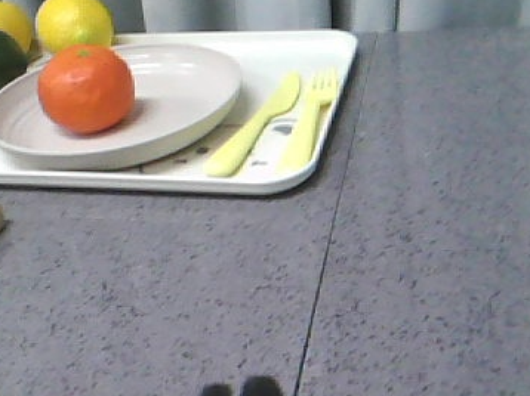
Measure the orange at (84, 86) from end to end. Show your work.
True span ≈ 6.6 cm
Edges: (54, 56), (118, 121)
Span in the image = sqrt((118 - 54)^2 + (121 - 56)^2) = 91 px
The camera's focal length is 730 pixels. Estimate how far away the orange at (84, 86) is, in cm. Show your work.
Depth = focal length * true span / span in the image = 730 * 6.6 / 91 = 52.9 cm
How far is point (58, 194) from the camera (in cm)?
50.4
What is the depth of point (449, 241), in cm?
40.6
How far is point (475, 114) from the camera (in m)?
0.530
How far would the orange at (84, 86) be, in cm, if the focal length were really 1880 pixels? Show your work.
Depth = focal length * true span / span in the image = 1880 * 6.6 / 91 = 136.4 cm
